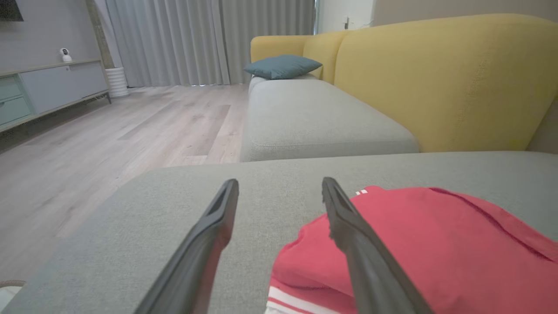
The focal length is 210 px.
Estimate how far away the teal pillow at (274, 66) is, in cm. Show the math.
Physical size ~ 63.5 cm
Opposite edges: (244, 68), (321, 65)
Size in the image = sqrt((321 - 244)**2 + (68 - 65)**2) = 77 px
Depth = focal length * physical size / size in the image = 210 * 63.5 / 77 = 173.2 cm
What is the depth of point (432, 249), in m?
0.19
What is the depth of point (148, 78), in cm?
337.9
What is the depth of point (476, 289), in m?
0.16
